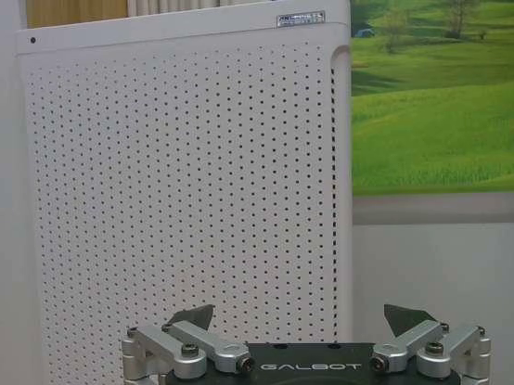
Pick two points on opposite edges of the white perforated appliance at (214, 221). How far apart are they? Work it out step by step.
Actual size ≈ 53.5 cm
Endpoints: (35, 236), (350, 211)
Apparent size = √((350 - 35)² + (236 - 211)²) = 316 px
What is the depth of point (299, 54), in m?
0.526
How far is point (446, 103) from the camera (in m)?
0.985
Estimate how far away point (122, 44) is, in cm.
57.3
